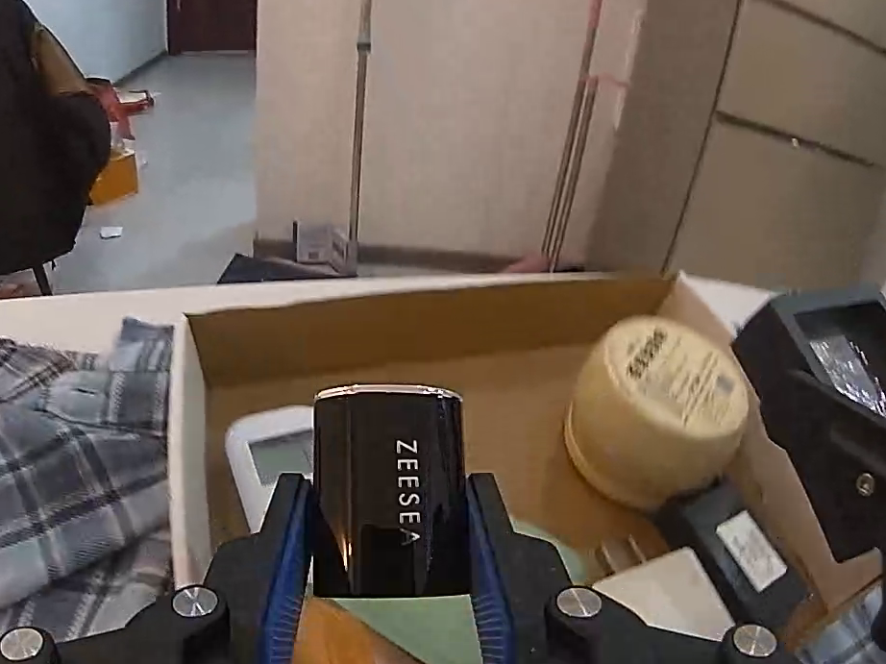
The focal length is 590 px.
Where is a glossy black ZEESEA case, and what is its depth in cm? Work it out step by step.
Location: (386, 496)
Opposite edges: (389, 385), (393, 598)
Size in the image = √((393 - 389)² + (598 - 385)²) = 213 px
Actual size ≈ 4.1 cm
Distance from the camera = focal length · actual size / size in the image = 590 · 4.1 / 213 = 11.4 cm
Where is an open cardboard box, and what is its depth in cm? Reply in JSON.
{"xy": [435, 332], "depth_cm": 25.8}
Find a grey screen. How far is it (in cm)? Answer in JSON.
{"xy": [271, 452], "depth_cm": 20.3}
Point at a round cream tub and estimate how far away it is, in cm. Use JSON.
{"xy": [659, 424], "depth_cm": 19.1}
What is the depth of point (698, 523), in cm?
19.2
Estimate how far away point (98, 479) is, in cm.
19.9
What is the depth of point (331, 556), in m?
0.105
